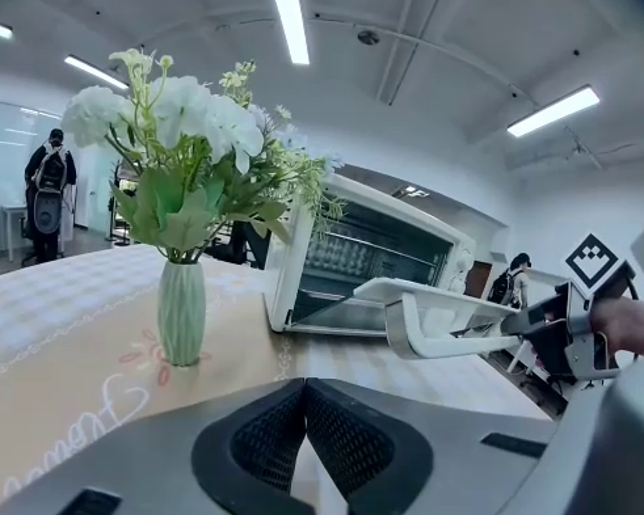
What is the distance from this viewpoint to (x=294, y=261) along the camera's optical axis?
28.8cm

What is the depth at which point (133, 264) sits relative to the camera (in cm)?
44.4

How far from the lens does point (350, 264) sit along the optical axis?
0.335 m

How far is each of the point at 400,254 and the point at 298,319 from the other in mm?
226

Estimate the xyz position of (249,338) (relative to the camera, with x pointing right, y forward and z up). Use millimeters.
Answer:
(-120, 299, -135)

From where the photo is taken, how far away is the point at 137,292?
1.025 feet

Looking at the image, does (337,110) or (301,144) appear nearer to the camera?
(301,144)

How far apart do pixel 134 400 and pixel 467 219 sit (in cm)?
524.1

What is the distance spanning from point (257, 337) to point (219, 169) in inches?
10.42

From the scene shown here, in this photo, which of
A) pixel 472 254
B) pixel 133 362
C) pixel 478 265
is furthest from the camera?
pixel 478 265

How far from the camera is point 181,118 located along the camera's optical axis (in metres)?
0.088

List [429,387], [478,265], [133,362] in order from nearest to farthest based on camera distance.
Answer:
[133,362] → [429,387] → [478,265]

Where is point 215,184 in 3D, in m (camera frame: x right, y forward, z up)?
(-0.094, 0.161, 0.069)

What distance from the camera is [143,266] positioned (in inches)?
17.85

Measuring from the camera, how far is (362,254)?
33.9 cm

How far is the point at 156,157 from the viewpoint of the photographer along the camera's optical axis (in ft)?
0.360

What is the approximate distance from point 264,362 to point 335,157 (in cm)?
29.5

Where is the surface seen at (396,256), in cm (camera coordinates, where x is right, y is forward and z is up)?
(14.2, 36.9, 0.4)

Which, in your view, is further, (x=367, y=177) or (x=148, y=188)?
(x=367, y=177)

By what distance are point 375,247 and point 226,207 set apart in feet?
0.820

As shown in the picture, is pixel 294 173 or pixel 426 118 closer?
pixel 294 173

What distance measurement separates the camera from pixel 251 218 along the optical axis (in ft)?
0.725

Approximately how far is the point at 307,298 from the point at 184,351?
0.645ft
